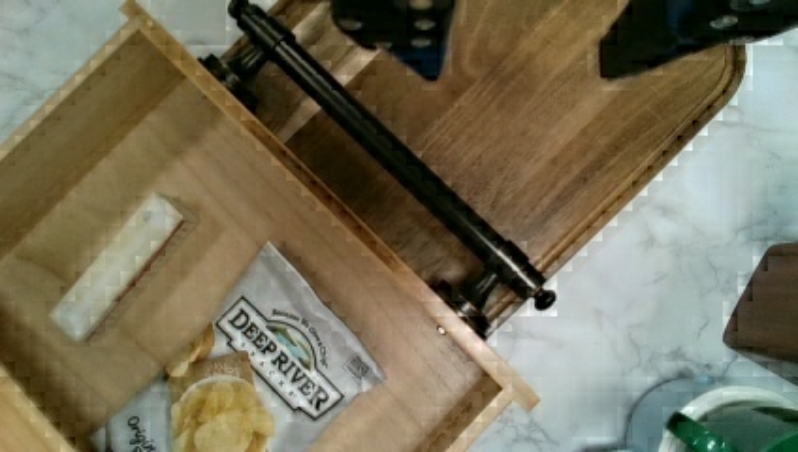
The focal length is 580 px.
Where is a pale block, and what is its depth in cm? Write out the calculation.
Position in the image: (119, 268)
Edge pixels: (64, 330), (171, 204)
Size in the image = sqrt((171 - 64)^2 + (330 - 204)^2) = 165 px
Actual size ≈ 11.6 cm
Depth = focal length * actual size / size in the image = 580 * 11.6 / 165 = 40.8 cm
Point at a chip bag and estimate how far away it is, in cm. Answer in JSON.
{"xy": [271, 364], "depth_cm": 40.0}
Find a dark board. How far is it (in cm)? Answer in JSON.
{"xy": [574, 151], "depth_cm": 45.6}
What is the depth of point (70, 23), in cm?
50.9
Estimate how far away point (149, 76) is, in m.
0.432
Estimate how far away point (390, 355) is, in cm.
43.1
